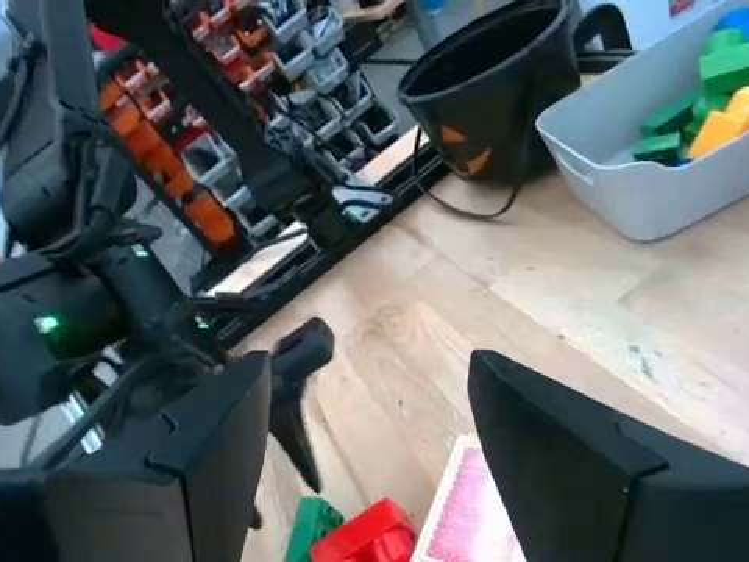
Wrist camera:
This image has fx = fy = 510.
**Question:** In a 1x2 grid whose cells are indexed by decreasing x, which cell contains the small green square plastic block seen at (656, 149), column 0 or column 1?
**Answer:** Column 0.

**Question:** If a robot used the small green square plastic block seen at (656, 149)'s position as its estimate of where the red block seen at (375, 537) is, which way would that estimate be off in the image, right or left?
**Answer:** Right.

